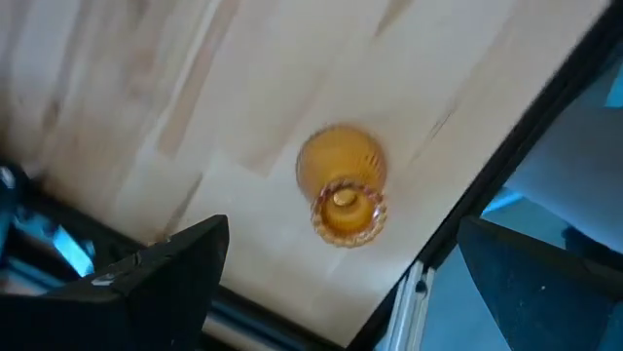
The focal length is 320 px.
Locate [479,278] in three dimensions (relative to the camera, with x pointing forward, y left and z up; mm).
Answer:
(94, -49, -30)

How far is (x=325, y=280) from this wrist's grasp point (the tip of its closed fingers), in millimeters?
183

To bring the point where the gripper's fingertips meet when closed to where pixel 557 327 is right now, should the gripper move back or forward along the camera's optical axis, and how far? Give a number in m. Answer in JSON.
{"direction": "back", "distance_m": 0.042}

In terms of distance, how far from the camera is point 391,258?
27.0cm

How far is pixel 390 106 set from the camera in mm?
236

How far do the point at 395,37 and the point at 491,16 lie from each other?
6.6cm

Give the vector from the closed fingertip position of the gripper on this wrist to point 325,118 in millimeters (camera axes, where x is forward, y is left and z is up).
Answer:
(130, 1, 64)

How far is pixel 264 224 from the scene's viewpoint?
0.265 metres

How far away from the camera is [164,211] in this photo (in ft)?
0.870

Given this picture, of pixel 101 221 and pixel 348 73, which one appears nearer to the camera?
pixel 348 73

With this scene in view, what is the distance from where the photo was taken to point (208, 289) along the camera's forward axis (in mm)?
92

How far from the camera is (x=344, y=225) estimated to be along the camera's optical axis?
0.165m

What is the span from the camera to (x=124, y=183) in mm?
260

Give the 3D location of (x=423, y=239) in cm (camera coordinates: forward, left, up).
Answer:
(26.4, -9.2, -5.1)

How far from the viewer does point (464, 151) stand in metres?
0.243

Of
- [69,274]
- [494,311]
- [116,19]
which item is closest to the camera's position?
[494,311]

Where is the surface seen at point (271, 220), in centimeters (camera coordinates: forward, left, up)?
(26.4, 3.6, -3.6)

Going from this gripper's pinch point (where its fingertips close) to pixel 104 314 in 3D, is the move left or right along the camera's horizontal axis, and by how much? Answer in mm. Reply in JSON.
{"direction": "left", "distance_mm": 45}

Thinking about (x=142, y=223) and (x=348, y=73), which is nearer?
(x=348, y=73)

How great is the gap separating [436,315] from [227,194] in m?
1.131

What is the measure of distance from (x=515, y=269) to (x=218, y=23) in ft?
0.754

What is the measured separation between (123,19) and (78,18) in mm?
33

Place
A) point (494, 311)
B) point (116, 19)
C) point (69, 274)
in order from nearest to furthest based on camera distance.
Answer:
point (494, 311) < point (116, 19) < point (69, 274)

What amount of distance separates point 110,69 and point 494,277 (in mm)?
274

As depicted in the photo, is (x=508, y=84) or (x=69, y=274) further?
(x=69, y=274)

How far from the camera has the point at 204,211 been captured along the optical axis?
264mm
